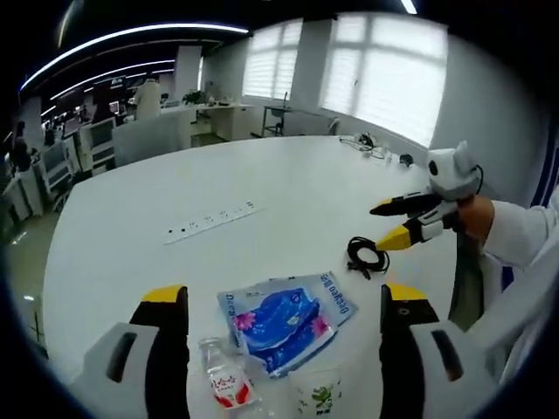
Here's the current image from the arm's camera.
pixel (266, 122) camera distance (centimetres): 318.6
estimated depth of pixel (134, 190) (centimetres): 47.6
depth reading for pixel (381, 87) (centimetres): 174.6
pixel (251, 153) observed depth (centimetres): 85.6
